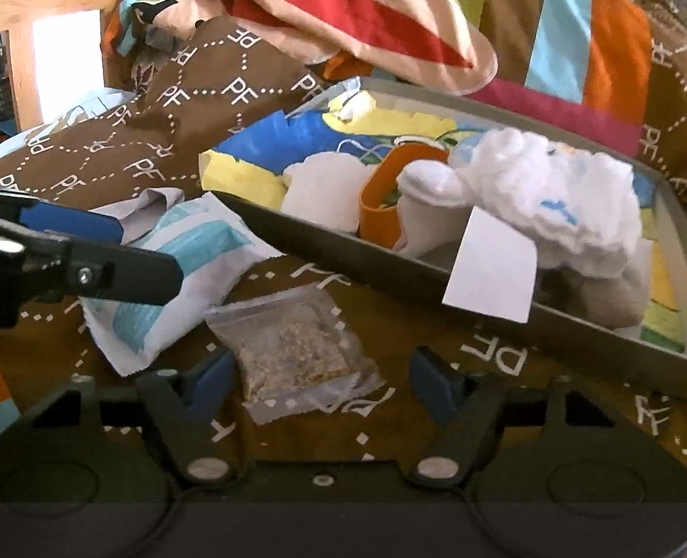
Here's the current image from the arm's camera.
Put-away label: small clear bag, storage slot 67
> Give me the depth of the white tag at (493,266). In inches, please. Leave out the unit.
5.6
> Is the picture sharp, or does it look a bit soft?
A bit soft and grainy
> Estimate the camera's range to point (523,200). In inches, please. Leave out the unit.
6.6
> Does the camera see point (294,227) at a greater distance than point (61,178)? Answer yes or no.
no
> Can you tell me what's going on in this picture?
Black gripper parts are seen in front of a small clear bag, a white and teal packet and a shallow grey box of assorted items, all on brown patterned fabric.
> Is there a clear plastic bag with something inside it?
Yes, a small clear bag holds some brownish bits.
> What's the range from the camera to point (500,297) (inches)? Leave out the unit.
5.2
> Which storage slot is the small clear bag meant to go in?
Slot 67
